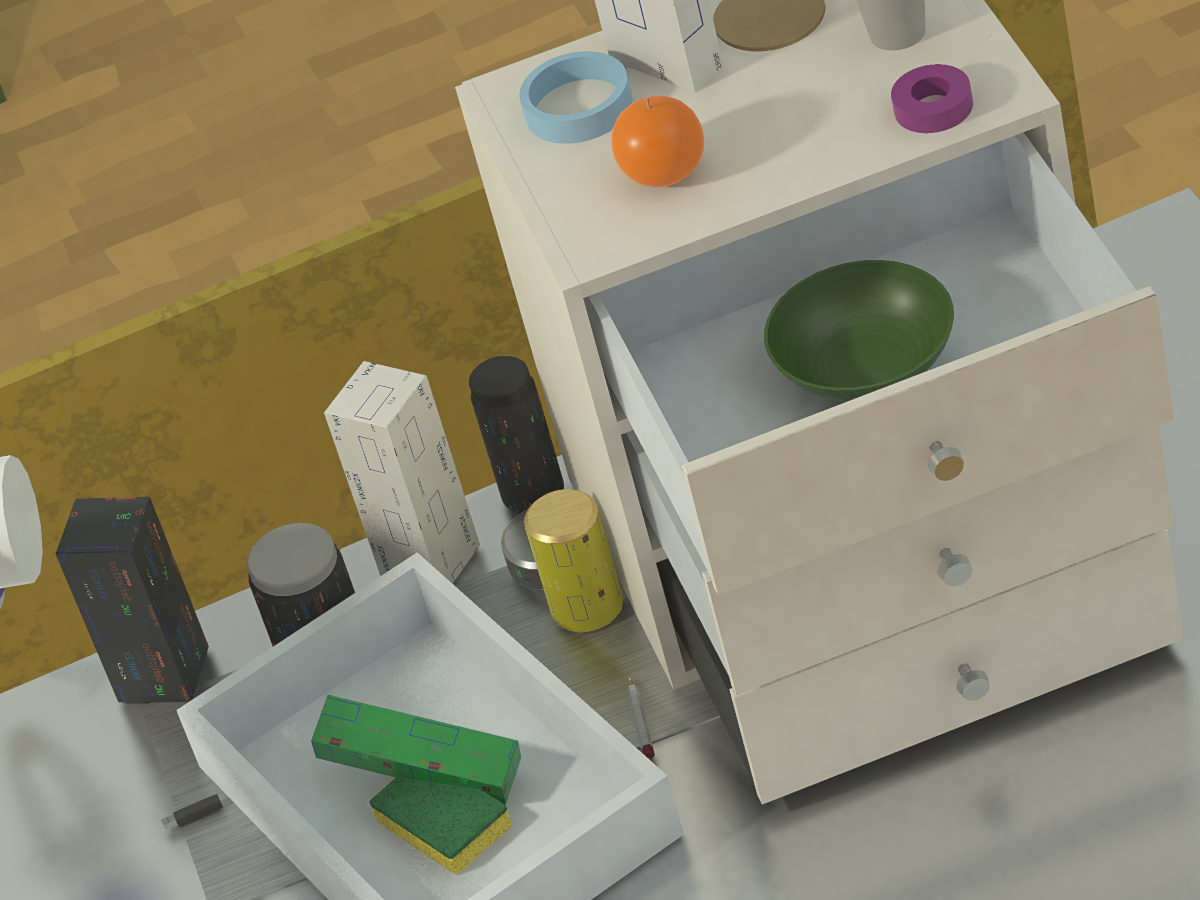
- the pencil at (640,720) depth value: 11.0 ft
- depth to the box at (414,747): 10.8 ft
- estimated depth of the spot at pixel (863,529): 9.8 ft
- camera range to the can at (574,560): 11.1 ft
- est. distance the box at (414,747) to the can at (574,560): 0.7 ft
- the plug at (192,812) camera distance: 11.1 ft
- depth gap the spot at pixel (128,211) vs the spot at pixel (701,383): 6.9 ft
